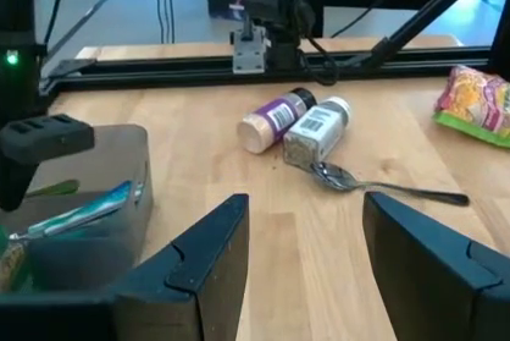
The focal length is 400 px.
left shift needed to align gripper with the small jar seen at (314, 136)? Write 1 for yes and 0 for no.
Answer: 0
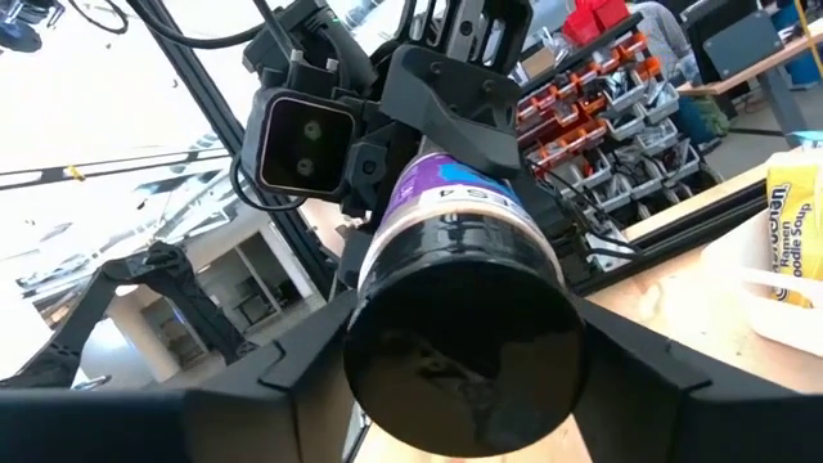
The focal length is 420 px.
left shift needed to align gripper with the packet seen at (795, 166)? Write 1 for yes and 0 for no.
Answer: 0
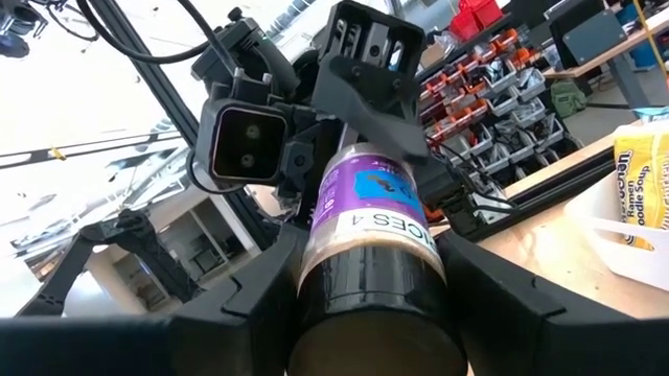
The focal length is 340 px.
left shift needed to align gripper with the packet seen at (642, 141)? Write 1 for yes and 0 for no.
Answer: 0
